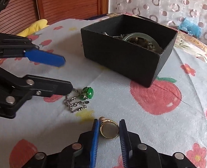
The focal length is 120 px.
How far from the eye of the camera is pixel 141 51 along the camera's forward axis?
0.133 meters

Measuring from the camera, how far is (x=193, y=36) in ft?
4.307

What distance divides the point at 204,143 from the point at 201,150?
0.042 ft

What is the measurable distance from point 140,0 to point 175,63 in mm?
2033

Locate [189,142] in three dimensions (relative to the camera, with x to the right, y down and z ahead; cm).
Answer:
(10.1, 6.7, 10.4)

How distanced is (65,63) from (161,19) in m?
2.028

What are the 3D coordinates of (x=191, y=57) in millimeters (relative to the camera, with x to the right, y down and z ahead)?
(204, -68, 227)

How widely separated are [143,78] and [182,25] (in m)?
1.962

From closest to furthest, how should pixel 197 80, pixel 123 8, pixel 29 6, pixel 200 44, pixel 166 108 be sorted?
1. pixel 166 108
2. pixel 197 80
3. pixel 29 6
4. pixel 200 44
5. pixel 123 8

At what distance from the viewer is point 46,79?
0.110 m

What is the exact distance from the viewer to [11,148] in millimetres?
103

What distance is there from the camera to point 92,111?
14.0 centimetres

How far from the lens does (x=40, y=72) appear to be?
7.71 inches

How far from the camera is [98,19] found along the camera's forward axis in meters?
1.010

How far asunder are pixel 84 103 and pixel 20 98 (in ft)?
0.263

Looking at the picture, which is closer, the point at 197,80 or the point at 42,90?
the point at 42,90

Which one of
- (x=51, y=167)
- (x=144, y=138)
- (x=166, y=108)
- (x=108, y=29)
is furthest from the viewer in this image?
(x=108, y=29)

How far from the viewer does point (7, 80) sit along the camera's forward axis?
0.262ft

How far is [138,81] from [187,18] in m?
1.992

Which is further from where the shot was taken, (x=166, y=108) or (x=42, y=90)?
(x=166, y=108)

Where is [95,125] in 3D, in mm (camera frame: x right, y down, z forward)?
(-8, 37, 105)

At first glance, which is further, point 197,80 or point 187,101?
point 197,80

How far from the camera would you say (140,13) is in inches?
69.90
